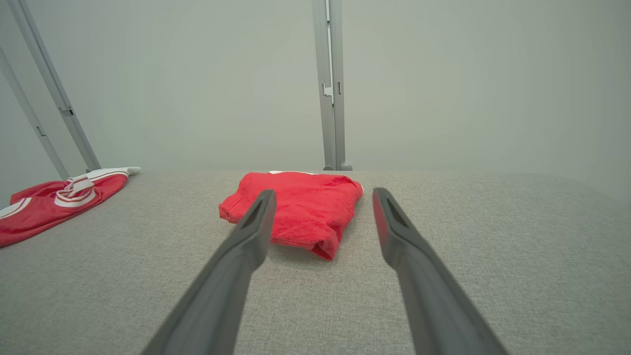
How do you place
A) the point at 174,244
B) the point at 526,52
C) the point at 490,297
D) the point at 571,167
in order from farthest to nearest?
the point at 571,167
the point at 526,52
the point at 174,244
the point at 490,297

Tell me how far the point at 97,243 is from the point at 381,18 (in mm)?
766

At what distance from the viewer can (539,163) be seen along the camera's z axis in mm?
714

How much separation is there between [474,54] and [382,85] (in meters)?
0.243

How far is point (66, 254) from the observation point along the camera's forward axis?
0.325 metres

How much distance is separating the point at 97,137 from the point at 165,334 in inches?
49.46

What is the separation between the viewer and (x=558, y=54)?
58.8 centimetres

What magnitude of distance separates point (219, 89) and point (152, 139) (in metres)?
0.366

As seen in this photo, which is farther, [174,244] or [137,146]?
[137,146]

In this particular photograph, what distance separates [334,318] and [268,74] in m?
0.703

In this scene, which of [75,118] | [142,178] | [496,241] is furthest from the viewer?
[75,118]

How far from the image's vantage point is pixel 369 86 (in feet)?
2.339

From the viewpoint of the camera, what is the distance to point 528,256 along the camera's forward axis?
0.845 feet

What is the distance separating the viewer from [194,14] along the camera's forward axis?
2.307 feet

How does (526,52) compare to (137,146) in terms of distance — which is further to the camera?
(137,146)

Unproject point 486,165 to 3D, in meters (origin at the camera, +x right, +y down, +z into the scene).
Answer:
(0.531, -0.033, 0.748)

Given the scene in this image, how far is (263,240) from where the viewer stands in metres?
0.089

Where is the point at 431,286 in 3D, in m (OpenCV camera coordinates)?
(0.031, 0.029, 0.064)

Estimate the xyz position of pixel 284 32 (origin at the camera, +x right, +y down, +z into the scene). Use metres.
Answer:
(-0.086, -0.407, 0.685)

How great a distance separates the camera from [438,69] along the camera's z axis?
2.163 feet

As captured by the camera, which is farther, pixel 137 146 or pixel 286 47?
pixel 137 146

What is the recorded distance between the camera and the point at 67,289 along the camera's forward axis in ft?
0.893

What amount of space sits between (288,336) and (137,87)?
977mm
